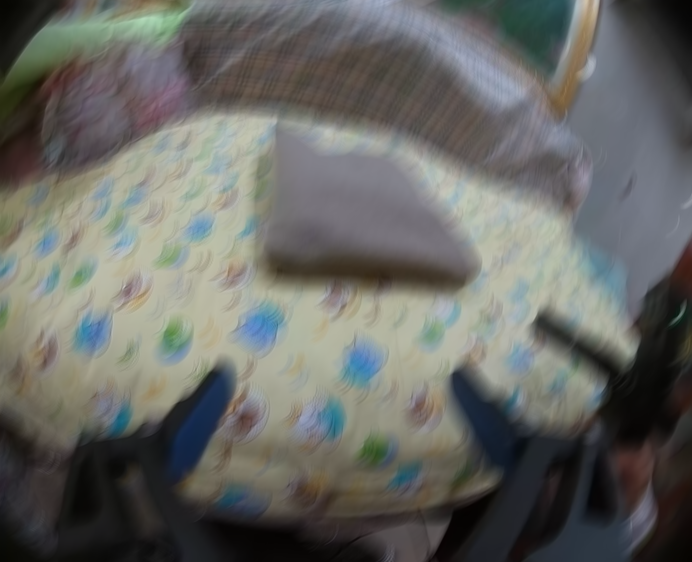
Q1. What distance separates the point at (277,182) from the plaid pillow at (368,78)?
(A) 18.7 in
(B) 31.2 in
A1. A

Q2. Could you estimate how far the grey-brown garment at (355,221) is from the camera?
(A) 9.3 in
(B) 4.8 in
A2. A

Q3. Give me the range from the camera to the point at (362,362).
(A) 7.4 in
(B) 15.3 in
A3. A

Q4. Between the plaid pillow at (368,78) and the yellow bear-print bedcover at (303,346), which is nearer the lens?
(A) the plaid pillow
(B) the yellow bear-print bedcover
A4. B

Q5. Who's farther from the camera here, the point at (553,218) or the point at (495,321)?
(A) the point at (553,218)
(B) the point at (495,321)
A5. A

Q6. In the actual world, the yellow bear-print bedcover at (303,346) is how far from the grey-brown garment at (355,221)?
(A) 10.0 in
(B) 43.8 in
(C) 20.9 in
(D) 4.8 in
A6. D

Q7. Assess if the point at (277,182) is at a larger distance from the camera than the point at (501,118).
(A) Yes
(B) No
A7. B

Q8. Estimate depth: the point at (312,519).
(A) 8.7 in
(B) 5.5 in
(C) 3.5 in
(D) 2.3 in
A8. B

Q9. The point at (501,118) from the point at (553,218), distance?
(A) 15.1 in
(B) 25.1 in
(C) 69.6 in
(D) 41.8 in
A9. A

